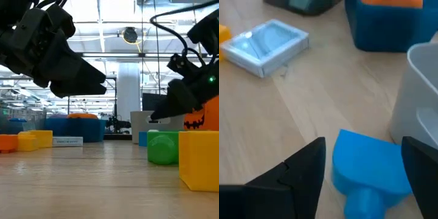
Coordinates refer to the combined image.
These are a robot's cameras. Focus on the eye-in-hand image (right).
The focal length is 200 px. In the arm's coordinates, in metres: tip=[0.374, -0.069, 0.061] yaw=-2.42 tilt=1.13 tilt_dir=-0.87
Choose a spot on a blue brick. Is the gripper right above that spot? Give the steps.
Blue brick: pixel (369, 168)
Where the gripper would land: (357, 170)
Error right in the picture ≈ 0.008 m
Error up in the picture ≈ 0.001 m
Picture right, in the arm's axes = (cos(yaw), sin(yaw)) = (cos(-2.42), sin(-2.42)) = (-0.751, -0.661)
Picture up, in the arm's axes = (-sin(yaw), cos(yaw)) = (0.661, -0.751)
Move = error right * picture right + error up * picture up = 0.008 * (-0.751, -0.661) + 0.001 * (0.661, -0.751) = (-0.005, -0.006) m
Goal = tip + move = (0.374, -0.069) + (-0.005, -0.006) = (0.369, -0.075) m
Length of the move = sqrt((-0.005)^2 + (-0.006)^2) = 0.008 m
Lined up (within 0.02 m)? 0.008 < 0.02, so yes
